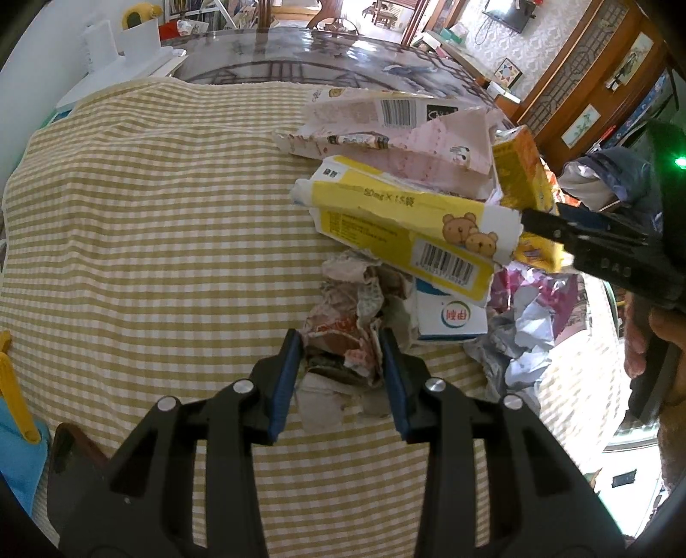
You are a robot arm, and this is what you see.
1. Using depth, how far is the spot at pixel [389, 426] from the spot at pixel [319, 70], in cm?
42.1
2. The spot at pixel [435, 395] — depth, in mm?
71
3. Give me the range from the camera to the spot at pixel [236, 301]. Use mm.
152
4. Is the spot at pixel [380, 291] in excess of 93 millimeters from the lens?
Yep.
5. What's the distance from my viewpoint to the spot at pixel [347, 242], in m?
0.145
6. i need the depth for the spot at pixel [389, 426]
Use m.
0.141
